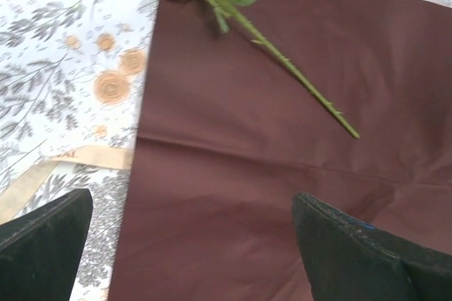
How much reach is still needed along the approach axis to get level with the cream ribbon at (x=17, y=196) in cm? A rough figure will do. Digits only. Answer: 12
